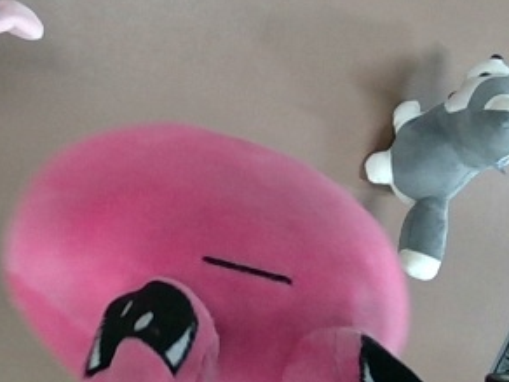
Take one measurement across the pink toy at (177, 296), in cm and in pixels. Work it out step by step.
True span ≈ 15.2 cm
Opposite edges: (45, 341), (381, 229)
Span in pixels = √((381 − 45)² + (341 − 229)²) = 354 px
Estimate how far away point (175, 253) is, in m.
0.268
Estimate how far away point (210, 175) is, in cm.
27.8
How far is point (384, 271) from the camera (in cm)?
28.2
